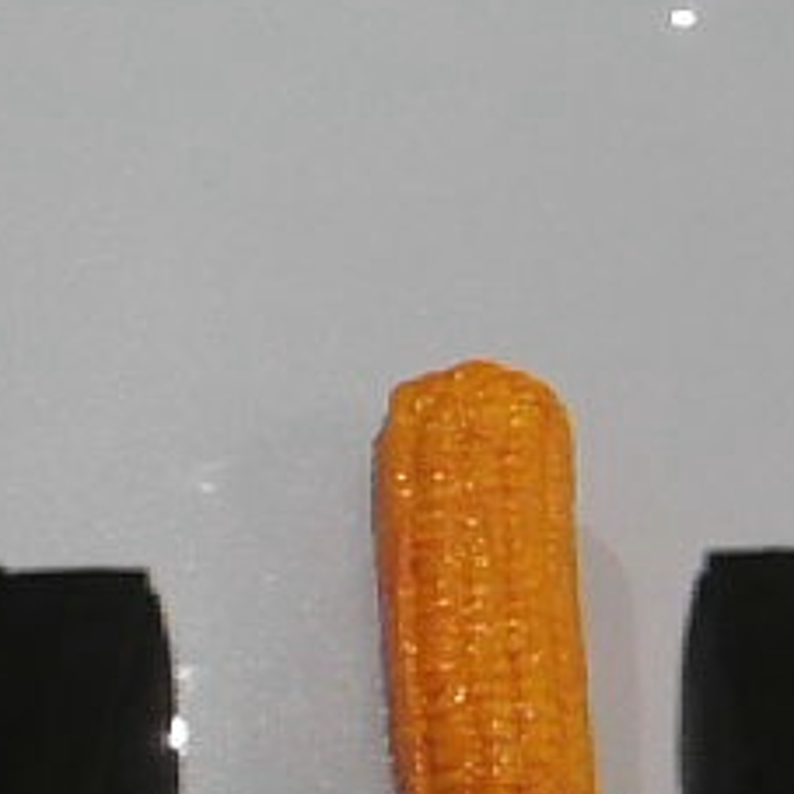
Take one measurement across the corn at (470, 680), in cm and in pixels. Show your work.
Physical size ≈ 3.9 cm
Edges: (390, 686), (585, 672)
Apparent size = √((585 - 390)² + (686 - 672)²) = 196 px
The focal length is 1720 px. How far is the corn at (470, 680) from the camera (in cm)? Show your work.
Depth = focal length × physical size / apparent size = 1720 × 3.9 / 196 = 34.2 cm
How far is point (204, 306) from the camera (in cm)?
47.9
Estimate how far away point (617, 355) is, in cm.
45.1
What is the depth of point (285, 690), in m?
0.387
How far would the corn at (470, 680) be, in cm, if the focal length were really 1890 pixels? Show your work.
Depth = focal length × physical size / apparent size = 1890 × 3.9 / 196 = 37.6 cm
